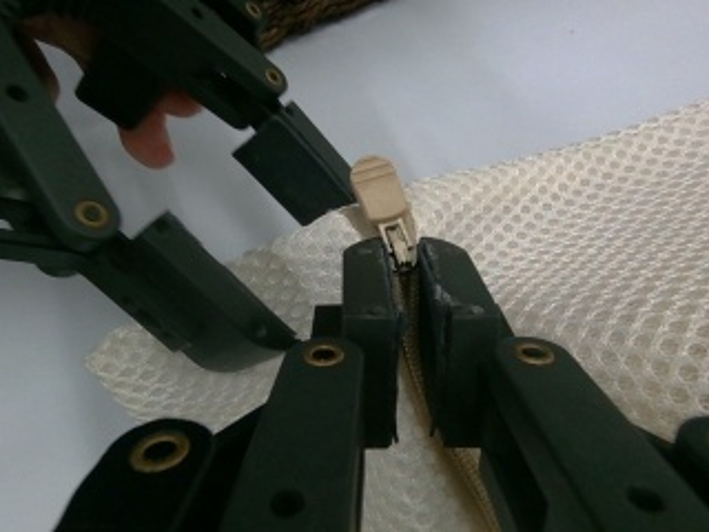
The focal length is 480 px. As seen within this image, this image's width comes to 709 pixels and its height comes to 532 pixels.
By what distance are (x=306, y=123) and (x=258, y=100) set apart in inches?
0.57

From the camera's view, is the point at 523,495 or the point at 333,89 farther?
the point at 333,89

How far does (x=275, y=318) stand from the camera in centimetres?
11.1

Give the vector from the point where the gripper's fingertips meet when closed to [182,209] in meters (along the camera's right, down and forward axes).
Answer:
(-0.086, -0.030, 0.096)

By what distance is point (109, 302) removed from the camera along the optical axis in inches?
7.61

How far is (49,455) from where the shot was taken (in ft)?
0.556

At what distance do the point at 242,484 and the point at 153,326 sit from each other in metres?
0.067

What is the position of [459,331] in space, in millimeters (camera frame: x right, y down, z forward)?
(16, 10, 74)

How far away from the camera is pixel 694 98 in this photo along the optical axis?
19.2 cm

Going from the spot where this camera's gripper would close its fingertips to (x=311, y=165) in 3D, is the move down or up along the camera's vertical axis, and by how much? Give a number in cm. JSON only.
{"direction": "up", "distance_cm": 3.5}

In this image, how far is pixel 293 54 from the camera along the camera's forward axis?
24.0cm

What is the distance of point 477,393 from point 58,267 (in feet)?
0.268

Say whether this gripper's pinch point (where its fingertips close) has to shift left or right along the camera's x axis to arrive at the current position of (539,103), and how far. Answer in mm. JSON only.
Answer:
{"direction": "right", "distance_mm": 67}

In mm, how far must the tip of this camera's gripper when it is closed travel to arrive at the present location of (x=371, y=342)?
39

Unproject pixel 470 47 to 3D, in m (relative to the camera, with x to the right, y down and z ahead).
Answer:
(0.055, -0.103, 0.225)

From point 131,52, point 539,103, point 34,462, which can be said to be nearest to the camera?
point 131,52

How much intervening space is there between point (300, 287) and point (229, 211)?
0.100 metres

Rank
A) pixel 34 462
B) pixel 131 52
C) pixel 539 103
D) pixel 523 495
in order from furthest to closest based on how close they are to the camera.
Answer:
pixel 539 103
pixel 34 462
pixel 131 52
pixel 523 495

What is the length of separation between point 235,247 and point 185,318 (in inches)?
3.65

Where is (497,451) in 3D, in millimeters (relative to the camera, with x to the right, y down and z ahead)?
(21, 27, 70)

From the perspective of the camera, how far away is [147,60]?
12.5cm

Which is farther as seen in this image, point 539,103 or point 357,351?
point 539,103

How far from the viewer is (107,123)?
23.9cm

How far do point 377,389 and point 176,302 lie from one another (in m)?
0.051

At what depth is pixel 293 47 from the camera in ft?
0.795

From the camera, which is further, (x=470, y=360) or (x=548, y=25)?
(x=548, y=25)

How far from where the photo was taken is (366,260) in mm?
89
